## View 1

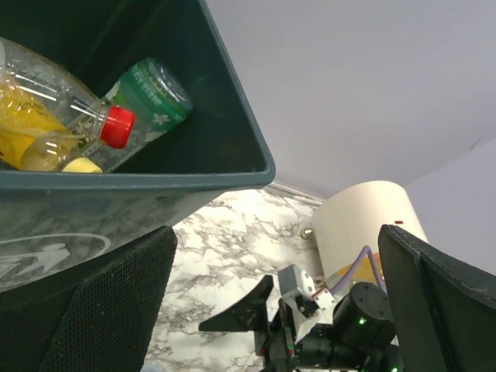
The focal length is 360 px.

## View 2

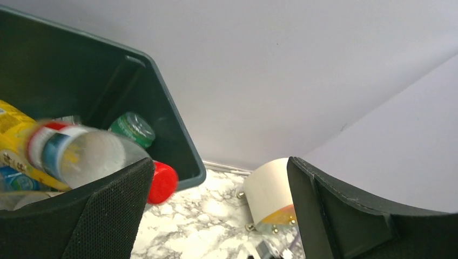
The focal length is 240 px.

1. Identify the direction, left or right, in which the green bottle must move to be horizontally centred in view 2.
right
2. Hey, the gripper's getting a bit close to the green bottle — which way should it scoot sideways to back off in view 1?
right
